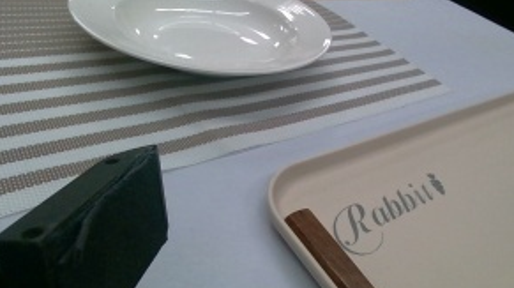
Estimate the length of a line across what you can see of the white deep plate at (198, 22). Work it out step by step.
Real size ≈ 20.3 cm
Edge pixels: (69, 0), (328, 43)
Apparent size = √((328 - 69)² + (43 - 0)²) = 263 px
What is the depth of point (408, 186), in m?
0.256
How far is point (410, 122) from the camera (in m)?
0.329
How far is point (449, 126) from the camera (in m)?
0.330
